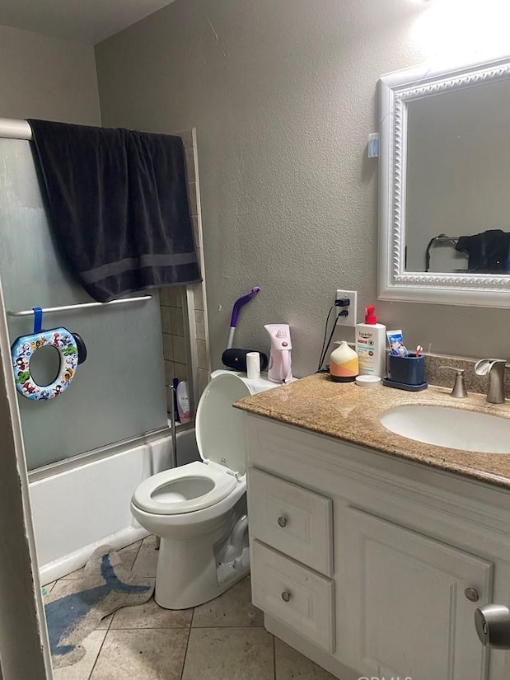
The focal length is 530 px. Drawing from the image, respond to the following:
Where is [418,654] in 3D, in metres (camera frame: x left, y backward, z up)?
(-0.39, -1.26, -0.75)

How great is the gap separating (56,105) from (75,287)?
3.61 ft

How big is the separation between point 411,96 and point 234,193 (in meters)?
0.83

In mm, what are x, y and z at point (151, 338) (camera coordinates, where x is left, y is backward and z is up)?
(466, -2382, 7)

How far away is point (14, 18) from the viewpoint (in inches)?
92.2

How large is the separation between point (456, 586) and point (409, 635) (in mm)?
216

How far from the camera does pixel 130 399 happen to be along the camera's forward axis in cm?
233

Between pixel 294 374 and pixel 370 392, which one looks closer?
pixel 370 392

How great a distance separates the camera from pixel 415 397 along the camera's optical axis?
157cm

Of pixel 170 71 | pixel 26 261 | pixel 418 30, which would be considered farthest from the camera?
pixel 170 71

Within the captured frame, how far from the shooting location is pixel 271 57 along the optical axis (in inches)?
77.0

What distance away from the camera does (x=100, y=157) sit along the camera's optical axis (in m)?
2.08

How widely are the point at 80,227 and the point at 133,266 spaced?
0.28 meters

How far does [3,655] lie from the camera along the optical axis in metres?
0.46

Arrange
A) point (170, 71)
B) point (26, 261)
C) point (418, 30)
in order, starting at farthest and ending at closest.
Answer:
point (170, 71), point (26, 261), point (418, 30)

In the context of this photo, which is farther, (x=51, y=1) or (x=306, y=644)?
(x=51, y=1)

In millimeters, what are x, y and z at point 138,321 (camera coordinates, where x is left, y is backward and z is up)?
(511, -2316, 83)

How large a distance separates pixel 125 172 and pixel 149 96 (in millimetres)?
545

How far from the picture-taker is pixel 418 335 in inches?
66.9

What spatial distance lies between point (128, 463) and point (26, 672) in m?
1.87

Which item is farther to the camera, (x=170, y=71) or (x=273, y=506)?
(x=170, y=71)

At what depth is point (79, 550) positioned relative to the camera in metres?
2.16

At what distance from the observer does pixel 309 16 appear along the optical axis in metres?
1.81
